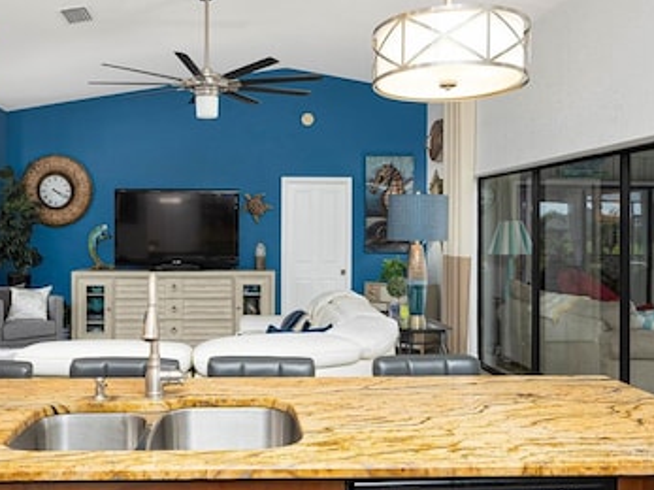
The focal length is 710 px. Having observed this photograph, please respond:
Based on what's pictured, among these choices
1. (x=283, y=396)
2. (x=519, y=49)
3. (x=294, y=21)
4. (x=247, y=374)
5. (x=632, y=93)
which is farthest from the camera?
(x=294, y=21)

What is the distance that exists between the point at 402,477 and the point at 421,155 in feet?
22.7

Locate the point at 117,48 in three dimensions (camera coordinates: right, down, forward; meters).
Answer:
(-1.80, -1.70, 5.94)

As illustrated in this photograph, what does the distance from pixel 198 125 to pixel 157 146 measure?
0.52m

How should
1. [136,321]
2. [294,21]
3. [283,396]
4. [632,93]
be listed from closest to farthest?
1. [283,396]
2. [632,93]
3. [294,21]
4. [136,321]

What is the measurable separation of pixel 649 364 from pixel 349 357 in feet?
6.54

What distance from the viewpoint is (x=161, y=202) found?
7.54m

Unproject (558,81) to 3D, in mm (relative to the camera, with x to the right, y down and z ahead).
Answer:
(1548, -1103, 4984)

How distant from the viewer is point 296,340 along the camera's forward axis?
124 inches

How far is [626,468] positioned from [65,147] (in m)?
7.21

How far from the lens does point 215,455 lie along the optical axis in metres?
1.48

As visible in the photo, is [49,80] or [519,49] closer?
[519,49]

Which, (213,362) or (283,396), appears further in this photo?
(213,362)

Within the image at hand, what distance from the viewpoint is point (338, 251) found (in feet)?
26.3

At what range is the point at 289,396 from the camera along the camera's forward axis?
2.07 m

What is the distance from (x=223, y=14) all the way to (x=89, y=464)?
15.1 ft

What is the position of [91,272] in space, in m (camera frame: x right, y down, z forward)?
(-2.47, 0.29, 7.25)

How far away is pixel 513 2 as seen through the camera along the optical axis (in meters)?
4.91

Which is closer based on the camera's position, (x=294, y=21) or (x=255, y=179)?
(x=294, y=21)

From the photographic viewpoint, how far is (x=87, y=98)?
763 cm

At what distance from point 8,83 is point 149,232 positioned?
2.08 metres

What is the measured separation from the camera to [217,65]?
715cm

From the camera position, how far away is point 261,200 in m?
7.93
